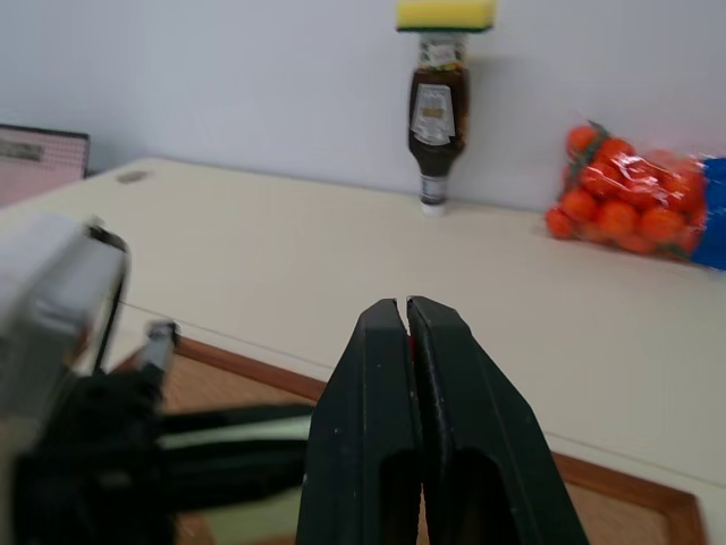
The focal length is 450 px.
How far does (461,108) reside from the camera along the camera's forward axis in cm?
54.9

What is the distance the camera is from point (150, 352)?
6.61 inches

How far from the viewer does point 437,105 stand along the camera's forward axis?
554 millimetres

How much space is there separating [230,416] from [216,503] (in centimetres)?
2.8

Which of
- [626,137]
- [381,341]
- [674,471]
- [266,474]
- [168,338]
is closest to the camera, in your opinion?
[381,341]

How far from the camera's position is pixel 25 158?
3.082ft

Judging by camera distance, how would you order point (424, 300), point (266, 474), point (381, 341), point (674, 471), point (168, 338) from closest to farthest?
point (381, 341) → point (424, 300) → point (266, 474) → point (168, 338) → point (674, 471)

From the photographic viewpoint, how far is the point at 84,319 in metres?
0.12

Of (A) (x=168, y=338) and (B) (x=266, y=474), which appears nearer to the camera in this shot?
(B) (x=266, y=474)

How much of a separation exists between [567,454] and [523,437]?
26.7cm

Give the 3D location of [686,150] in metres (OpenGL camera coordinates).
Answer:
(0.396, 0.146, -0.524)

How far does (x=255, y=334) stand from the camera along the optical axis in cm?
40.1

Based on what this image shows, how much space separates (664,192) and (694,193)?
28mm

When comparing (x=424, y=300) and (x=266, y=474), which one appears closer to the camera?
(x=424, y=300)

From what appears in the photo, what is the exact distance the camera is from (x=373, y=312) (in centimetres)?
8.9

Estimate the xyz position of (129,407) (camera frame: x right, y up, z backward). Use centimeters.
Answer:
(-7.1, -4.2, -13.8)

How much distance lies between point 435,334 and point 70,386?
0.12 metres

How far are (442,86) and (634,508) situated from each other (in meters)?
0.47

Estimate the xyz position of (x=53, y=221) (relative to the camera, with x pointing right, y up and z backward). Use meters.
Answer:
(-0.093, 0.016, -0.136)

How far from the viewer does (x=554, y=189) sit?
60.3 centimetres

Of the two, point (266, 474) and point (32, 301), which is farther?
point (266, 474)

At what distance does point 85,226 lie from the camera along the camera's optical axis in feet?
0.47

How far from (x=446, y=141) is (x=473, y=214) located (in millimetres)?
115
